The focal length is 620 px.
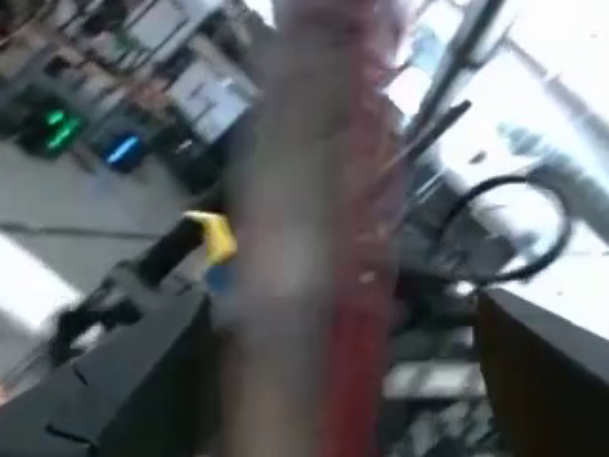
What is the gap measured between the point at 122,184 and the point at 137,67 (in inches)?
39.38

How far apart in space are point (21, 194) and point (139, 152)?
1.264 m

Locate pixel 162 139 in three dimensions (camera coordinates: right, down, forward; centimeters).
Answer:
(-117.9, -73.7, 503.8)

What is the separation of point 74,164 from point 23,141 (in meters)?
0.532

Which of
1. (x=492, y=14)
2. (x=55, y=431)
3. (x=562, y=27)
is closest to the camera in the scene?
(x=55, y=431)

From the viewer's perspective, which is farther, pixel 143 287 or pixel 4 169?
pixel 4 169

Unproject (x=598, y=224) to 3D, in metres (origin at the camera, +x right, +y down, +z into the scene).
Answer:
(1.846, -0.024, 3.899)

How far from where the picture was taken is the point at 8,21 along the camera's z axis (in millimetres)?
4156

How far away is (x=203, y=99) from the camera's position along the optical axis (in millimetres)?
5057

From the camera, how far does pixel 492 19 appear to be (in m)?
2.551

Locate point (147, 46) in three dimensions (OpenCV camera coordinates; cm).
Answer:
(-125.0, -144.2, 480.2)

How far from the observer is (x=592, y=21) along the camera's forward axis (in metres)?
3.363

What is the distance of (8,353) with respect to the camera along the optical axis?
1.380 metres

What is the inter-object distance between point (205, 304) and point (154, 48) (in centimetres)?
507.5

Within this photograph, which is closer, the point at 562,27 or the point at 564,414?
the point at 564,414

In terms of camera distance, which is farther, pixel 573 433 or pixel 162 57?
pixel 162 57

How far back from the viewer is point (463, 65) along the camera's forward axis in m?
3.113

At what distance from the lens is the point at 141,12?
4739 mm

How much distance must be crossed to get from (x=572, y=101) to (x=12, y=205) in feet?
11.453

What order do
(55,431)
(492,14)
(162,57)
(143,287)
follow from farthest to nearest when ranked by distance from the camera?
(162,57), (492,14), (143,287), (55,431)

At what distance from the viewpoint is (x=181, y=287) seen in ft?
3.395

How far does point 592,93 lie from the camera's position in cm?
373.9
